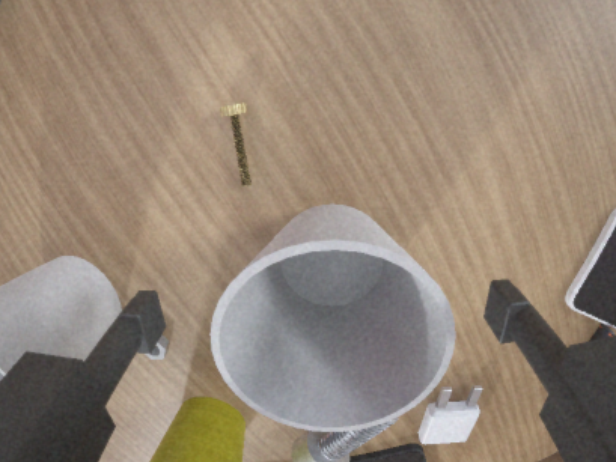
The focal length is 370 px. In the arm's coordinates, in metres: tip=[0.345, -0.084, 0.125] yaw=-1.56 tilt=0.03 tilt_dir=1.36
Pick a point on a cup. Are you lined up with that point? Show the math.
Cup: at (333, 325)
Where the gripper would land: (326, 225)
Gap right in the image: about 0.003 m
Gap up in the image: about -0.048 m
Image right, in the arm's axes = (cos(yaw), sin(yaw)) = (cos(-1.56), sin(-1.56)) = (0.011, -1.000)
Image up, in the arm's axes = (-sin(yaw), cos(yaw)) = (1.000, 0.011)
Move = gap right * image right + gap up * image up = 0.003 * (0.011, -1.000) + (-0.048) * (1.000, 0.011) = (-0.048, -0.004) m
Goal = tip + move = (0.345, -0.084) + (-0.048, -0.004) = (0.297, -0.088) m
Distance to move = sqrt((-0.048)^2 + (-0.004)^2) = 0.048 m
Lined up (within 0.02 m)? 0.048 >= 0.02, so no
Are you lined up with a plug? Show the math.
Plug: at (449, 417)
Where the gripper would land: (326, 225)
Gap right in the image: about 0.080 m
Gap up in the image: about -0.132 m
Image right, in the arm's axes = (cos(yaw), sin(yaw)) = (cos(-1.56), sin(-1.56)) = (0.011, -1.000)
Image up, in the arm's axes = (-sin(yaw), cos(yaw)) = (1.000, 0.011)
Move = gap right * image right + gap up * image up = 0.080 * (0.011, -1.000) + (-0.132) * (1.000, 0.011) = (-0.131, -0.081) m
Goal = tip + move = (0.345, -0.084) + (-0.131, -0.081) = (0.214, -0.165) m
Distance to move = sqrt((-0.131)^2 + (-0.081)^2) = 0.154 m
Lined up (within 0.02 m)? 0.154 >= 0.02, so no
